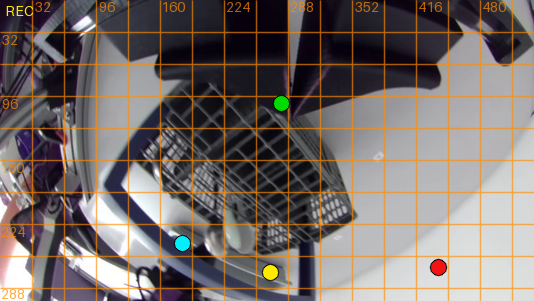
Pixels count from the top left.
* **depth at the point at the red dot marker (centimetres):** 34
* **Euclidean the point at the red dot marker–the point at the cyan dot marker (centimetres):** 71
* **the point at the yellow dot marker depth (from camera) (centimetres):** 47
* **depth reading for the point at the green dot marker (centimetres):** 8
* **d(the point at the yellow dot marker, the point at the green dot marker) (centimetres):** 52
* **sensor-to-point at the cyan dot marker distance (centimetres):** 46
